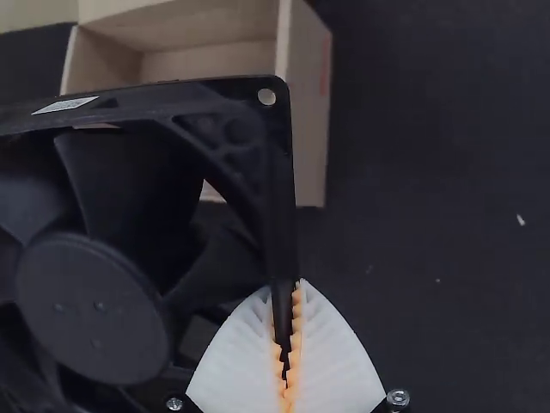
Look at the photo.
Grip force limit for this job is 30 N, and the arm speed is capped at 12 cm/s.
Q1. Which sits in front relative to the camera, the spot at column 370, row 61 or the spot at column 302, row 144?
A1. the spot at column 302, row 144

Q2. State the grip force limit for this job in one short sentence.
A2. The grip force limit is 30 N.

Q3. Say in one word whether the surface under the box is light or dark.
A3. Dark

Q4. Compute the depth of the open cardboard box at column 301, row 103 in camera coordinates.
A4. 26.1cm

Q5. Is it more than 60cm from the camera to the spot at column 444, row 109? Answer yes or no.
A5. no

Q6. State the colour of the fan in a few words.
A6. The fan is black.

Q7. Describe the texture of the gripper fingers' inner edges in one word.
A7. Ridged

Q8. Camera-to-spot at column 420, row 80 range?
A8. 30.1cm

